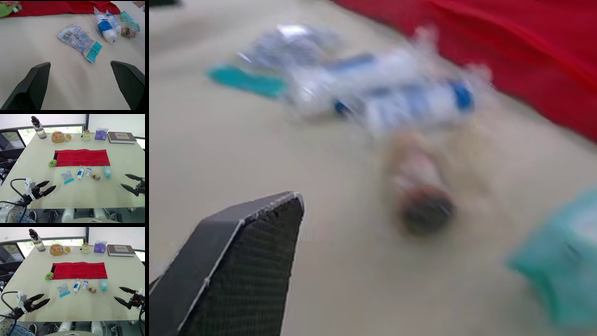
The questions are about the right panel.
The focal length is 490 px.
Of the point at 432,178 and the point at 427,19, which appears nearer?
the point at 432,178

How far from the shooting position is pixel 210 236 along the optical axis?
0.244 feet

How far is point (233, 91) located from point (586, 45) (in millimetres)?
255

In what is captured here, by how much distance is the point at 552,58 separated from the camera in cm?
31.8

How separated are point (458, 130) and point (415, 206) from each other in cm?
8.0

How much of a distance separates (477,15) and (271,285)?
0.334 m

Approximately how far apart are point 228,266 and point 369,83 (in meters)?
0.273

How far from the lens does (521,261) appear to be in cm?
19.3

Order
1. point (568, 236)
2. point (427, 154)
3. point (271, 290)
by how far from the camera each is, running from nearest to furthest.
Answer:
point (271, 290) → point (568, 236) → point (427, 154)

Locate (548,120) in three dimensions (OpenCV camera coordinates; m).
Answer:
(0.108, -0.029, 0.292)

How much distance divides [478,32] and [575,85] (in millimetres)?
100

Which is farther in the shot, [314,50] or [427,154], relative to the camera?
[314,50]

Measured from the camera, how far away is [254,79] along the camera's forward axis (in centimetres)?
37.7

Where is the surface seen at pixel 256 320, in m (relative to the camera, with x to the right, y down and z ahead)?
(-0.018, 0.023, 0.076)

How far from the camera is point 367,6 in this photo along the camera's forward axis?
1.444ft

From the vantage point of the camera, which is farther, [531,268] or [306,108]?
[306,108]

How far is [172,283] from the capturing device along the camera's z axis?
66 mm

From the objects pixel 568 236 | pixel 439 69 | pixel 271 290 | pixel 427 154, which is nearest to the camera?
pixel 271 290

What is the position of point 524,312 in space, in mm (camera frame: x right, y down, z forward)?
(61, 58, 189)

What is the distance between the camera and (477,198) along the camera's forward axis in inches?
9.69

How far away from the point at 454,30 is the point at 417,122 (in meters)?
0.120

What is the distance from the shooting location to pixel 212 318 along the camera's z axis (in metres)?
0.064

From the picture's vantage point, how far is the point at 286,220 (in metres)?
0.096
